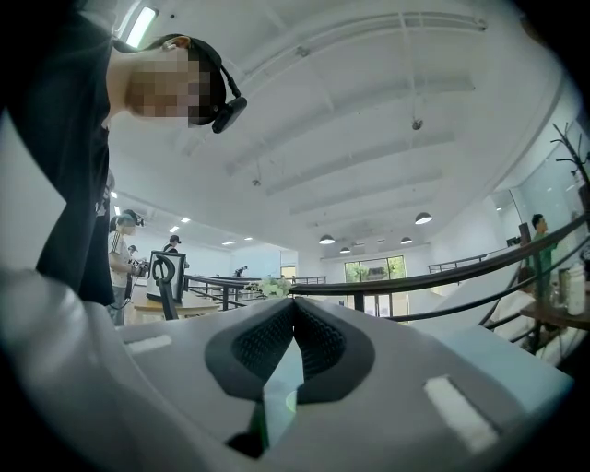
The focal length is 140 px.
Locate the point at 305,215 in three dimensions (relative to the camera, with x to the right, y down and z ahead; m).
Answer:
(0.387, -0.566, 5.030)

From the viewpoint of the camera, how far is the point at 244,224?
4077 millimetres

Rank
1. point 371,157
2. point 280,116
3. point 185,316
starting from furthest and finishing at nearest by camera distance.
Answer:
point 371,157
point 280,116
point 185,316

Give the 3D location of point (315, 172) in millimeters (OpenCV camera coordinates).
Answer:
(521, -1456, 3321)

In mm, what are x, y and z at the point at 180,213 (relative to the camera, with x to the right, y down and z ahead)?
(-2907, -438, 2921)

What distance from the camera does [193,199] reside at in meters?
3.029

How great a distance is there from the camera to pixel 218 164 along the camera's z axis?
2843 millimetres

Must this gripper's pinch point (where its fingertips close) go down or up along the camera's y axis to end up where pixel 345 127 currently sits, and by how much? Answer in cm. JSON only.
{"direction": "up", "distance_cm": 197.7}

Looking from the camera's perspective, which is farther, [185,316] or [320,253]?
[320,253]

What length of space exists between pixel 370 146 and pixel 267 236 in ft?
12.766

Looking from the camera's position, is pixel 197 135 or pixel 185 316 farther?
pixel 197 135

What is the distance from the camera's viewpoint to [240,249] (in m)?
5.899

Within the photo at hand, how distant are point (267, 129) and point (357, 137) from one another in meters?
1.756

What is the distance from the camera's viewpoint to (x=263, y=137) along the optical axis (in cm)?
235.7

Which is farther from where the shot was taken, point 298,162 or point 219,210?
point 219,210

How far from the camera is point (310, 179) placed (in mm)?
3454

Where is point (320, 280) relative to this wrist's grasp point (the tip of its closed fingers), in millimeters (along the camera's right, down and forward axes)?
(1118, 2141, 5726)

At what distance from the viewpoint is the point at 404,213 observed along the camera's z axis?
14.715 feet

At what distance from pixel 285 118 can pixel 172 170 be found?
2.806 meters

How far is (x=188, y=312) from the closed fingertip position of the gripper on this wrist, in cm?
137.1

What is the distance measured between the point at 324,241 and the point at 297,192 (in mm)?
1764

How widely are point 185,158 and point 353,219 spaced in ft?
18.067

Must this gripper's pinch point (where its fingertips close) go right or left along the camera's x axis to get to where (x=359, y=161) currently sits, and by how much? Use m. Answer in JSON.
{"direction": "right", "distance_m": 1.501}

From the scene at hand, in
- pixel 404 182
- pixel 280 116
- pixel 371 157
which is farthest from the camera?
pixel 404 182

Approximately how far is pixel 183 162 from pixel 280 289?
370.4 centimetres

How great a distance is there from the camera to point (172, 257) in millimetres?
1020

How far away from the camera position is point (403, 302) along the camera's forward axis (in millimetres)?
4986
